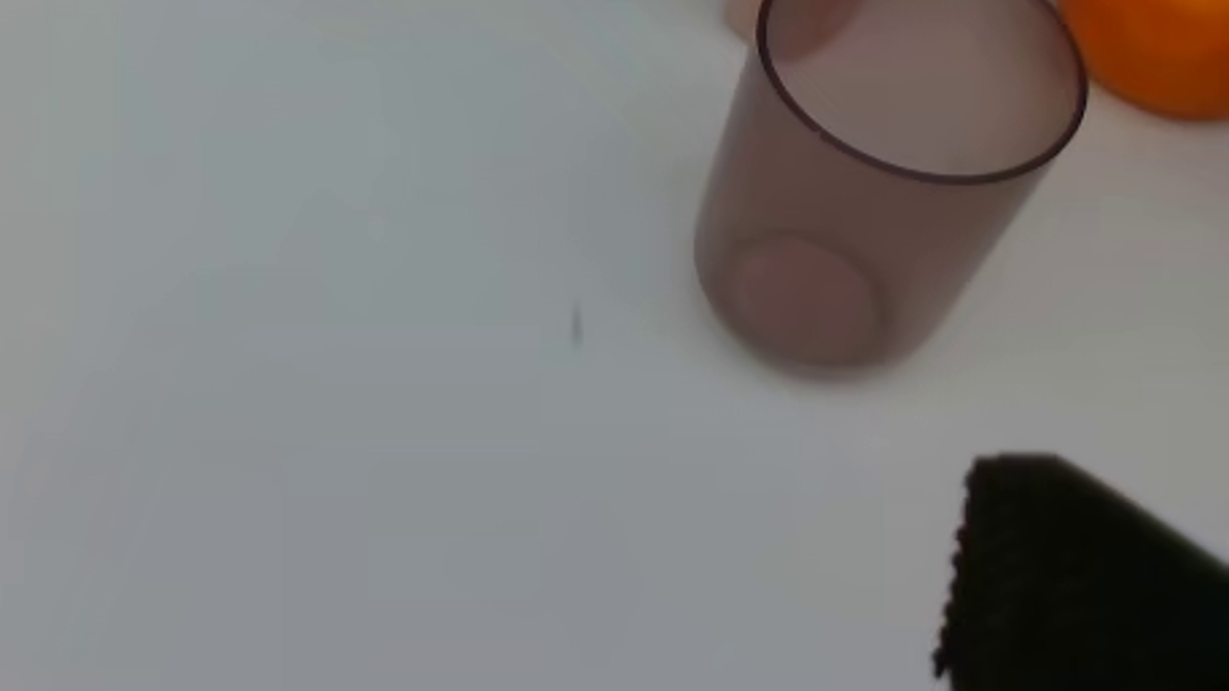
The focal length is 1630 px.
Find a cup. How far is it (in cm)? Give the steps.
Pixel: (910, 98)
Opposite edges: (745, 62), (994, 241)
Size in pixels = sqrt((994 - 745)^2 + (241 - 62)^2) = 307 px
Actual size ≈ 6.5 cm
Depth = focal length * actual size / size in pixels = 1630 * 6.5 / 307 = 34.5 cm
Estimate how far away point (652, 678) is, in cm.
36.5
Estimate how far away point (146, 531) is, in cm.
37.9
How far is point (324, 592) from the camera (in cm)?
37.3
